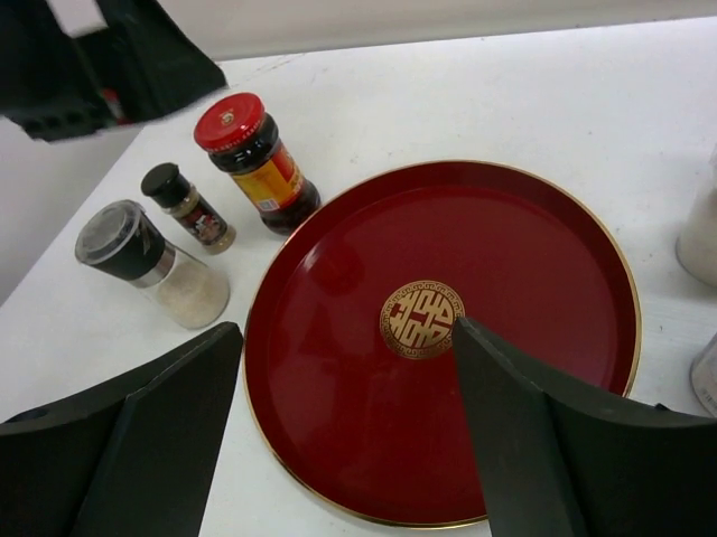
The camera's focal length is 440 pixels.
1. Please report the distance between the lens and point (644, 417).
a. 254 mm
b. 128 mm
c. 64 mm
c
2. For this image, determine the depth of point (582, 69).
a. 274 mm
b. 446 mm
b
3. Which lies at a shorter distance from the camera: point (214, 255) or point (178, 501)?
a. point (178, 501)
b. point (214, 255)
a
4. Checking: how far is point (657, 413) from my camera right now?
a. 151 mm
b. 32 mm
c. 70 mm
d. 15 mm
c
5. Point (499, 141) — depth?
a. 152 mm
b. 257 mm
c. 434 mm
d. 734 mm
c
6. Taking 470 mm as the threshold, is point (169, 54) beyond it from the camera?
a. No
b. Yes
a
7. What is the direct line distance between point (582, 69) and point (657, 413)?
a. 679 mm
b. 335 mm
c. 235 mm
d. 477 mm
d
